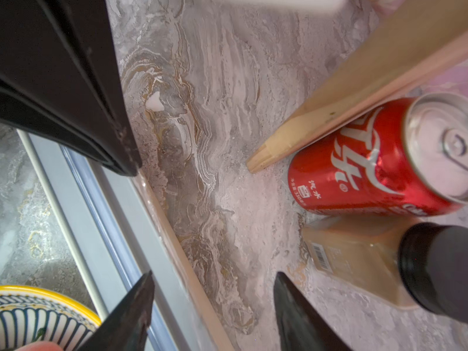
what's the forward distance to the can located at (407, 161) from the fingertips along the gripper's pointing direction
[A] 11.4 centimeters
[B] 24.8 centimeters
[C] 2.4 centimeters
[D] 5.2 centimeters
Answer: C
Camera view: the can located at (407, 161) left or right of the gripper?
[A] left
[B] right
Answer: B
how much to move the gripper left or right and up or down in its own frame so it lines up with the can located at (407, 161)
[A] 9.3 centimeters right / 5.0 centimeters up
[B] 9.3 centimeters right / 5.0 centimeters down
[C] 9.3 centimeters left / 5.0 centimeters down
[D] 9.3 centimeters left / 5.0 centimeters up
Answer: A
